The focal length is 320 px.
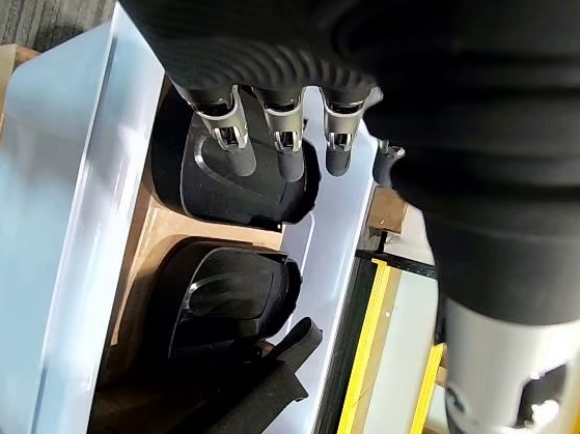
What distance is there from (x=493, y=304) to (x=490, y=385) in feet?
0.062

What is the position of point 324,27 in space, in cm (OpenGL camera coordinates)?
(0.6, 3.5, -6.3)

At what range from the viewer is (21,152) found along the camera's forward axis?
33.4 centimetres

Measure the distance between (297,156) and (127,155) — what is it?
9.6 centimetres

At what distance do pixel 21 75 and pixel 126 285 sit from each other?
24.8cm

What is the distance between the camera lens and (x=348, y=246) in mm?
497

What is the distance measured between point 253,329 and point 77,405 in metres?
0.251

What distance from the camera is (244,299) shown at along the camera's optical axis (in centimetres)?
40.2

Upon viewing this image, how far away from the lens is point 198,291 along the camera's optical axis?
34.1 centimetres

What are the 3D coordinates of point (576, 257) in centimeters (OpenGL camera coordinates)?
(4.3, -0.6, -4.6)

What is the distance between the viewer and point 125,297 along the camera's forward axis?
28.5 centimetres

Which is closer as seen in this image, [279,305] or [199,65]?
[199,65]

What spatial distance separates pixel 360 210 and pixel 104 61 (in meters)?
0.370

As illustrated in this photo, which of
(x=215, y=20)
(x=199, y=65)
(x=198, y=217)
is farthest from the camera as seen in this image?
(x=198, y=217)

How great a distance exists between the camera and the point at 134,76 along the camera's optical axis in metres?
0.193

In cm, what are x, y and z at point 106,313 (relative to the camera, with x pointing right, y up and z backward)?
(-10.9, -5.8, -19.6)

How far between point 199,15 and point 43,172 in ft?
0.983

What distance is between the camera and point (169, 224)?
1.016 ft

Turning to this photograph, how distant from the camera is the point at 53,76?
1.016ft

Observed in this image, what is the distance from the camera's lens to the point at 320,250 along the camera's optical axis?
0.521 metres

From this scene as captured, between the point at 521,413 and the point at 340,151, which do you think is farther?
the point at 340,151

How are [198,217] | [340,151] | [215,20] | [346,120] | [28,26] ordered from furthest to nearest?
[28,26], [198,217], [340,151], [346,120], [215,20]
